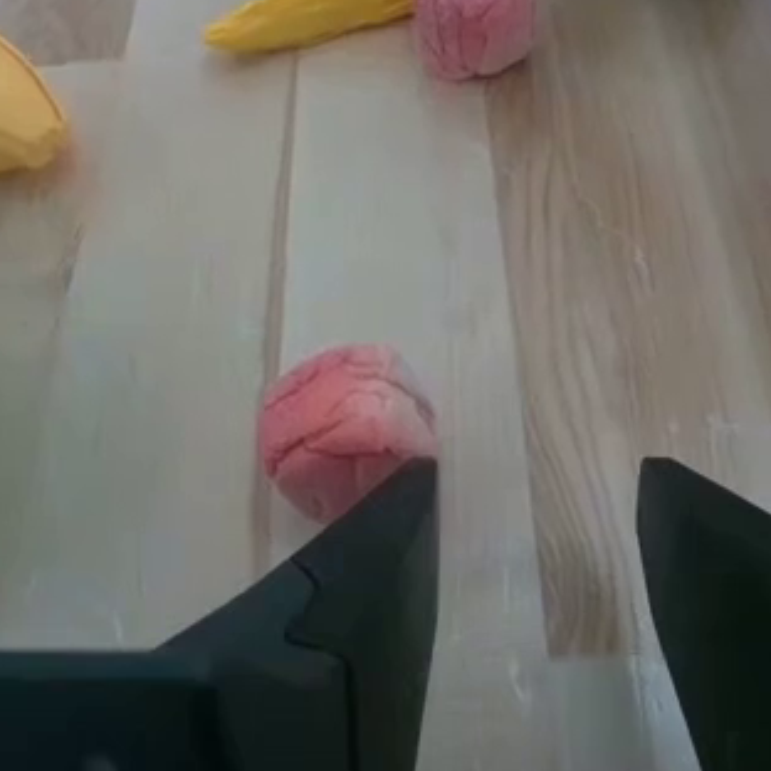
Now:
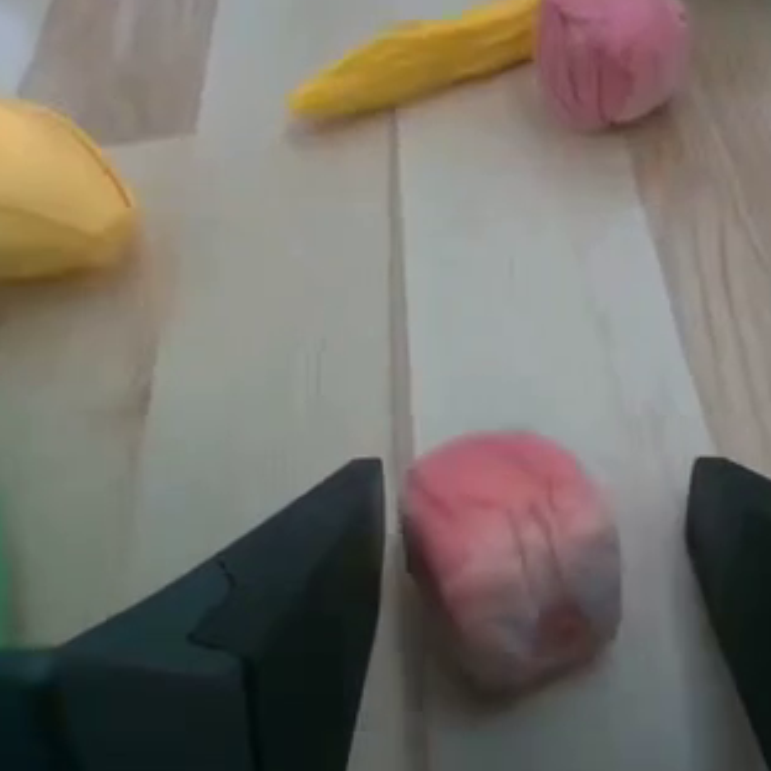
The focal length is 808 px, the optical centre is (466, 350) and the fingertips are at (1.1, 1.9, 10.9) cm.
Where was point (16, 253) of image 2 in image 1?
out of view
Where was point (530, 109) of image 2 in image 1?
[413, 57]
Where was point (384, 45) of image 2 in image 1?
out of view
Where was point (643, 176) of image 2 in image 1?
[494, 121]
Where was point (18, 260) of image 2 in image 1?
out of view
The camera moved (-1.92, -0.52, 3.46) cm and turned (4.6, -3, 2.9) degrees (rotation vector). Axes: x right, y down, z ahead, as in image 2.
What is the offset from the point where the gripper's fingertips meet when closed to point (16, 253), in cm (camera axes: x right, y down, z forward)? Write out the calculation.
Match in image 1: out of view, so can't triangulate
Depth ≈ 13.8 cm
Right of the camera = (x − centre x) × depth ÷ focal length = (16 − 466) × 13.8 ÷ 808 = -7.7 cm
Down from the camera = (y − centre y) × depth ÷ focal length = (253 − 350) × 13.8 ÷ 808 = -1.7 cm
From the fingertips = (right, down, depth) − fingertips = (-7.7, -1.7, 13.8) − (1.1, 1.9, 10.9) = (-8.8, -3.6, 2.9) cm
Is that point where the fingertips would close? no
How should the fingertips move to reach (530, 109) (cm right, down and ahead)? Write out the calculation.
Match in image 1: (413, 57)
Lens distortion: small
Without the rotation = (413, 57) rotated by (-4.6, 3, -2.9) degrees = (443, 131)
Shift in x = 443 − 530 = -87 px
Pixels from centre = 443 − 466 = -23 px
Depth = (focal length × move right − pixels from centre × move ahead) ÷ shift = (808 × (-1.92) − (-23) × 3.46) ÷ (-87) = (-1551.36 − (-79.58)) ÷ (-87) = -1471.78 ÷ (-87) = 16.9 cm
Right of the camera = (x − centre x) × depth ÷ focal length = (530 − 466) × 16.9 ÷ 808 = 1.3 cm
Down from the camera = (y − centre y) × depth ÷ focal length = (109 − 350) × 16.9 ÷ 808 = -5.0 cm
From the fingertips = (right, down, depth) − fingertips = (1.3, -5.0, 16.9) − (1.1, 1.9, 10.9) = (0.2, -6.9, 6.0) cm
Is that point where the fingertips would close? no
